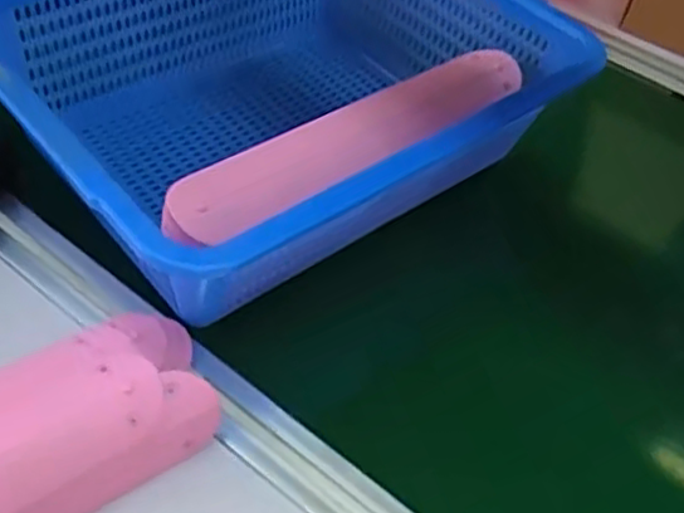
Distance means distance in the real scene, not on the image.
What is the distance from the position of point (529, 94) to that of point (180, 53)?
290 millimetres

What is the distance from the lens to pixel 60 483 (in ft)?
1.356

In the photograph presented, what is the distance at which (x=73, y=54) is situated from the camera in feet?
1.984

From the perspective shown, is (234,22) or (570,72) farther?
(234,22)

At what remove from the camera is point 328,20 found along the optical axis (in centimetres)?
73.1

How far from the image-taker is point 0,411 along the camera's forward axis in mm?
421

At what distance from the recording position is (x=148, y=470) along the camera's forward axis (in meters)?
0.446

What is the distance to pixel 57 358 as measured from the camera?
0.462 m

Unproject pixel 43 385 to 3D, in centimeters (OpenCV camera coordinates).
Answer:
(-15.8, 6.8, 43.6)

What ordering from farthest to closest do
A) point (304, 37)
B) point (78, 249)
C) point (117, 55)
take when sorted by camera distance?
point (304, 37)
point (117, 55)
point (78, 249)

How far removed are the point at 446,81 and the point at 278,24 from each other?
0.626ft

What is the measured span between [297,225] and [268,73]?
314 millimetres

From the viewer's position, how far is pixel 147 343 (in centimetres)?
48.2

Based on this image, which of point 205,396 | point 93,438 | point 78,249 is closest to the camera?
point 93,438

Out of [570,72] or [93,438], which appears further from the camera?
[570,72]

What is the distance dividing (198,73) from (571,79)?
303 millimetres

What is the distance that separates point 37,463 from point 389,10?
0.492 meters

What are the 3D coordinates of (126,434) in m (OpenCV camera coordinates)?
(-0.111, 0.091, 0.429)

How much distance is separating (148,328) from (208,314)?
0.042 m

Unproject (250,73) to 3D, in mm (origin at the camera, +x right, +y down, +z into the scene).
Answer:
(-80, -160, 714)

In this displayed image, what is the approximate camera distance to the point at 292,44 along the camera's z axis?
725mm

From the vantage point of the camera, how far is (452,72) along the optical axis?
604 millimetres
